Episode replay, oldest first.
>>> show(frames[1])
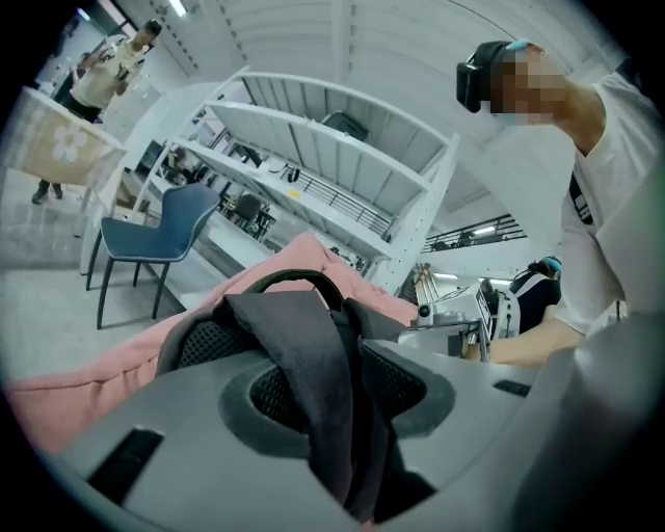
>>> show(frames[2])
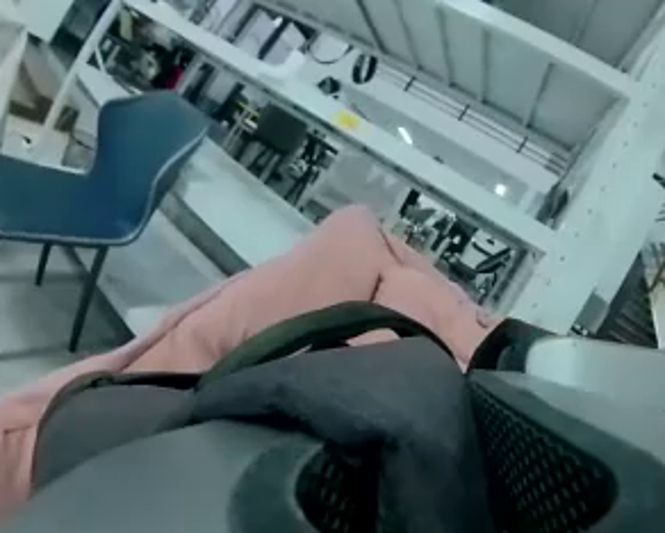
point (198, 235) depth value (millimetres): 1837
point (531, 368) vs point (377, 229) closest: point (531, 368)
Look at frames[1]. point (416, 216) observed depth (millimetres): 733
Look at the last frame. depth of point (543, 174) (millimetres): 5794
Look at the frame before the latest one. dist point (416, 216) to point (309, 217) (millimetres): 701
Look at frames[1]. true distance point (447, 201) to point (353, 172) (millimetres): 6904
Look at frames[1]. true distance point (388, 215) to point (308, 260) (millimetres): 1087
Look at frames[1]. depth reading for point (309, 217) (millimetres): 1088
